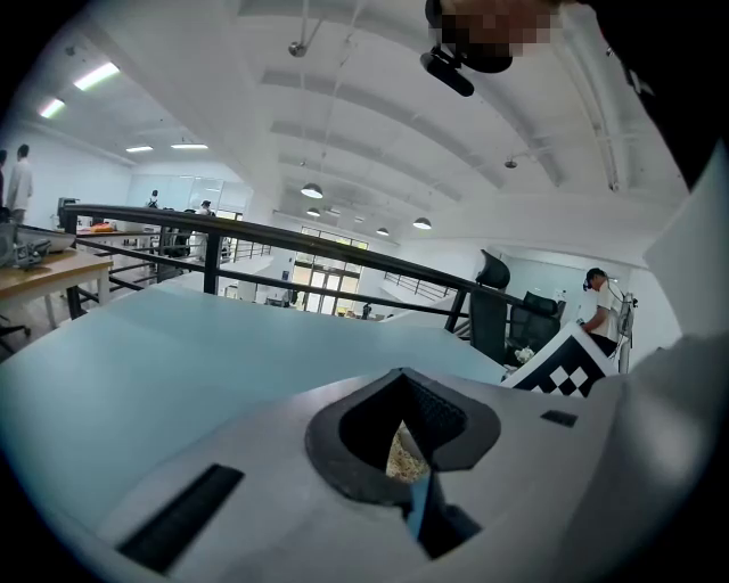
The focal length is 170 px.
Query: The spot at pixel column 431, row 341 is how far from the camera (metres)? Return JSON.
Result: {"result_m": 0.61}
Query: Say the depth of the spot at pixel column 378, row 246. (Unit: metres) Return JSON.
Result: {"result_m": 7.07}
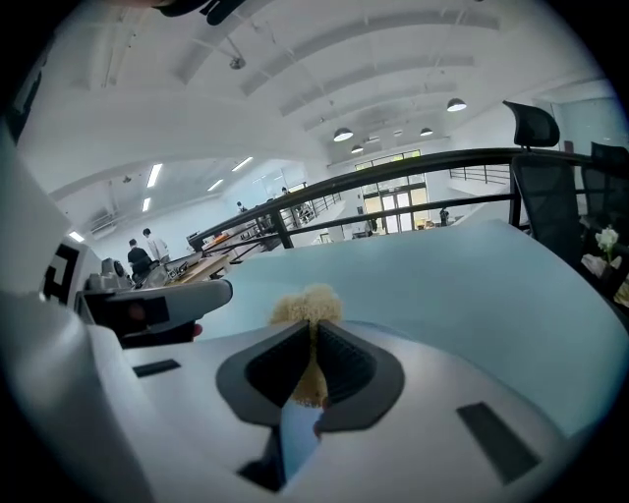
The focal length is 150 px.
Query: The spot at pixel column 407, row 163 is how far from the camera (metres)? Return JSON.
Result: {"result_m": 0.54}
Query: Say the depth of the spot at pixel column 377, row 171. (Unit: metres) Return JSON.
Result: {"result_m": 0.61}
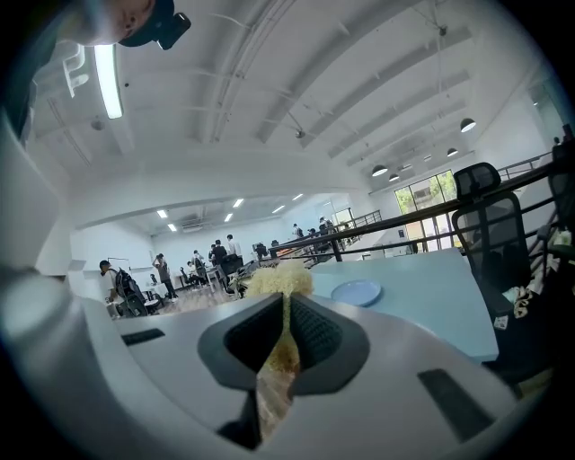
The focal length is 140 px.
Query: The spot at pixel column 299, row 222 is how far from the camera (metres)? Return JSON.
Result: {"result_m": 5.86}
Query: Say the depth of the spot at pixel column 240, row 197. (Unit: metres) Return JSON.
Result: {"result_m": 2.63}
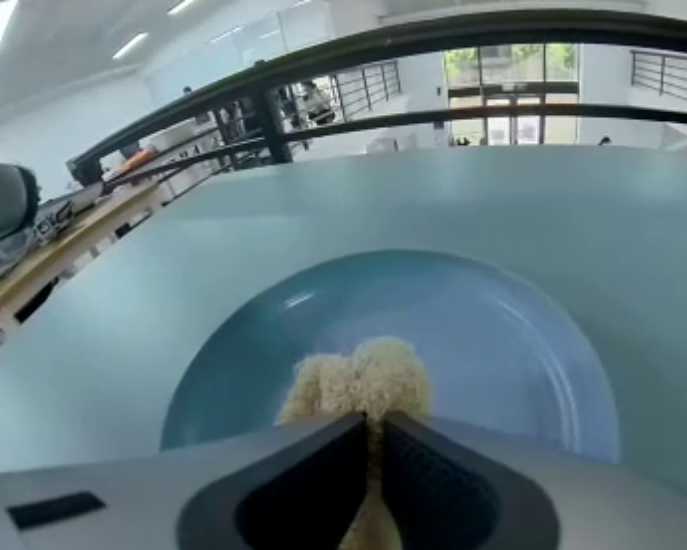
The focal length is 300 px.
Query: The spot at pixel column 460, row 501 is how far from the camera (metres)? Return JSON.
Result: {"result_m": 0.06}
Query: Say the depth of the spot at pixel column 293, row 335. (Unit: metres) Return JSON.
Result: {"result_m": 0.23}
